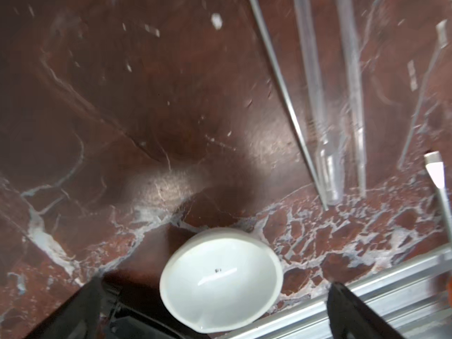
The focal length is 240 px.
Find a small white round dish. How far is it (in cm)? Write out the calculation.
Pixel: (222, 275)
Opposite edges: (177, 319), (263, 244)
Apparent size = √((263 - 177)² + (319 - 244)²) = 114 px
True size ≈ 6.3 cm
Distance from the camera = focal length · true size / apparent size = 240 · 6.3 / 114 = 13.3 cm
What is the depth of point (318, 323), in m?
0.181
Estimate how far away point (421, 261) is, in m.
0.172
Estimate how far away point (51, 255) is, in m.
0.136
